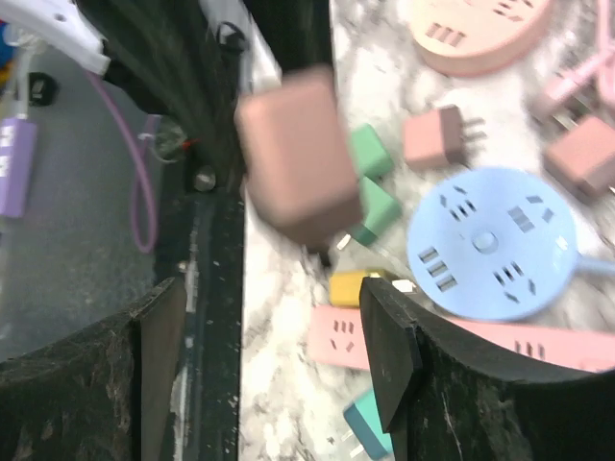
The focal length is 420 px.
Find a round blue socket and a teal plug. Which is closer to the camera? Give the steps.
Round blue socket: pixel (492, 252), depth ≈ 28.1 cm
Teal plug: pixel (373, 163), depth ≈ 34.8 cm
Comparison: 28.1 < 34.8
Closer: round blue socket
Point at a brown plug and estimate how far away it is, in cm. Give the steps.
Location: (303, 178)
Edge pixels: (278, 87), (317, 247)
Size in the image = √((317 − 278)² + (247 − 87)²) = 165 px
Actual size ≈ 4.5 cm
Depth = focal length × actual size / size in the image = 420 × 4.5 / 165 = 11.5 cm
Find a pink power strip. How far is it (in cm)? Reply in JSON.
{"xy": [585, 351], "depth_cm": 24.3}
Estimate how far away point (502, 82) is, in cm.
33.4
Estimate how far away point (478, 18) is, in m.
0.327
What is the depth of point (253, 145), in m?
0.104
